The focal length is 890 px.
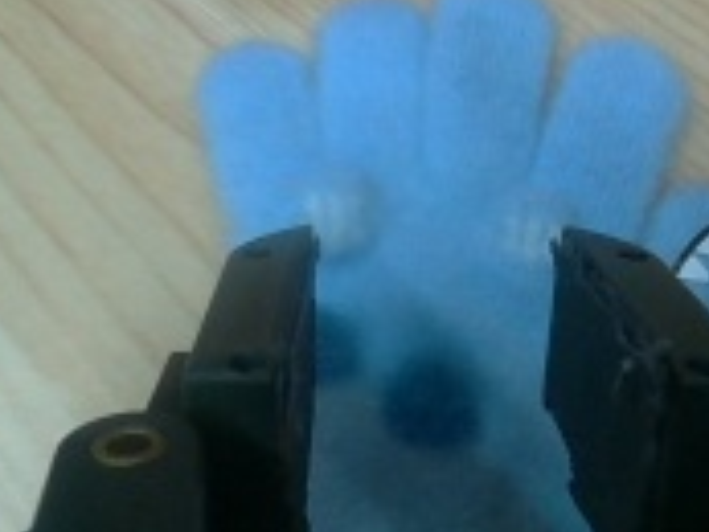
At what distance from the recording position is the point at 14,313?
0.137m

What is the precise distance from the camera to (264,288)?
0.088 m

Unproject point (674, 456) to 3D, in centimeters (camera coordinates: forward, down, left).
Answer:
(7.1, 1.5, -2.5)

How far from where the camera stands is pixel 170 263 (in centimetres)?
13.9

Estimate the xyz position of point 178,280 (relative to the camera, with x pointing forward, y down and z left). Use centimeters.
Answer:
(13.8, 0.2, 2.7)

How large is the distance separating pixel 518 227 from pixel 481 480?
37 mm

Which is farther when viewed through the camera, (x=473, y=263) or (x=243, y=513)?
(x=473, y=263)

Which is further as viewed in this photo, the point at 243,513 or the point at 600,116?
the point at 600,116

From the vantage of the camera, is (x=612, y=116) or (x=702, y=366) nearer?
(x=702, y=366)

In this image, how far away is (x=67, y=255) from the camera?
0.459 feet

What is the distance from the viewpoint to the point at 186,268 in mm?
138

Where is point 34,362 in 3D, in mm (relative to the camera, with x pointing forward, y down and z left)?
(134, 15, 48)

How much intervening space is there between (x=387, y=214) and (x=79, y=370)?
0.052 meters

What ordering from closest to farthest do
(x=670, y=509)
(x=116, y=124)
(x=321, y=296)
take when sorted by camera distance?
(x=670, y=509), (x=321, y=296), (x=116, y=124)

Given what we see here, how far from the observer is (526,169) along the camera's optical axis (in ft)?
0.445

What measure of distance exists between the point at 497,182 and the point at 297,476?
0.069 metres

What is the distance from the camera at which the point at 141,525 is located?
6.1cm

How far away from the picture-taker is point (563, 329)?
0.095m

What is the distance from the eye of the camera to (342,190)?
13.4 cm

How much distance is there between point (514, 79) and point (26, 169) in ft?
0.263

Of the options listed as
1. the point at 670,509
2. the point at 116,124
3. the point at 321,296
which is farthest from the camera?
the point at 116,124

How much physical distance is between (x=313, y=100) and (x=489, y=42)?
30 millimetres

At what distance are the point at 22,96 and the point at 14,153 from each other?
0.036ft
